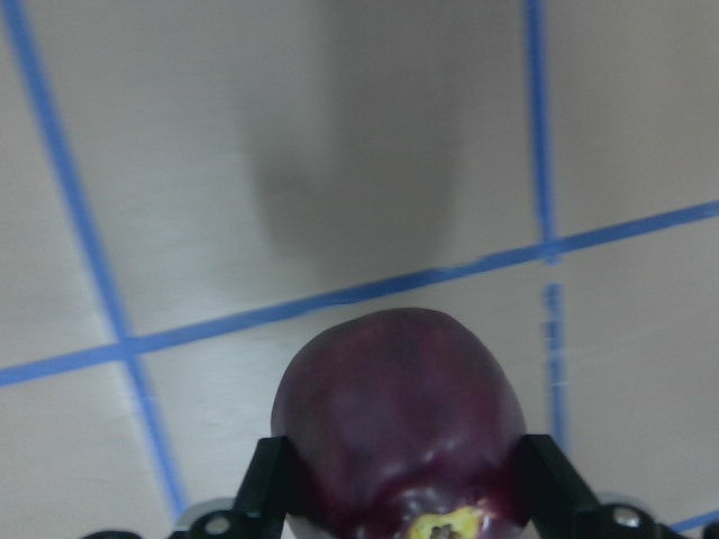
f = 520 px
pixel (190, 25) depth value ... 9.5 inches
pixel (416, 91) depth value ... 10.5 inches
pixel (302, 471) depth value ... 5.4 inches
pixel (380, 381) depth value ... 5.4 inches
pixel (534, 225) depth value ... 11.8 inches
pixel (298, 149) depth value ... 10.5 inches
